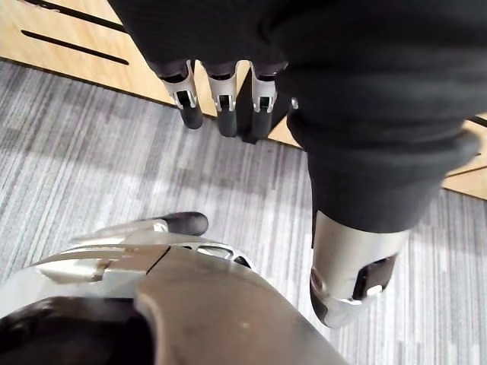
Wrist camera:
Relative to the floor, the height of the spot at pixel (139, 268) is 0.496 m.
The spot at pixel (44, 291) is 0.459 m above the floor.
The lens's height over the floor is 0.656 m.
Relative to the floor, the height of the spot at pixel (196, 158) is 0.000 m.
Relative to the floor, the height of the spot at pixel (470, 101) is 0.626 m.
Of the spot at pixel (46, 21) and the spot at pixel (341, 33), the spot at pixel (46, 21) is lower.
